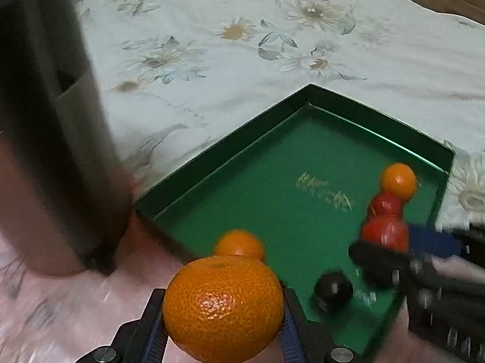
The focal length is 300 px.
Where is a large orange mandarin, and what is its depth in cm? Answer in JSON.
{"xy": [223, 310], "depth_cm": 9.4}
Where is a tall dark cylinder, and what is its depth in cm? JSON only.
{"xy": [22, 128], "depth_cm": 14.3}
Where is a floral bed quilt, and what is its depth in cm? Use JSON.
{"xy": [269, 34], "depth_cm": 53.0}
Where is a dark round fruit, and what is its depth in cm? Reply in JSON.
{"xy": [333, 292], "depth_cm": 19.9}
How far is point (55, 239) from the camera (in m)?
0.217
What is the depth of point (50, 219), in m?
0.201
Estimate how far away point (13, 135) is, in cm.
14.3
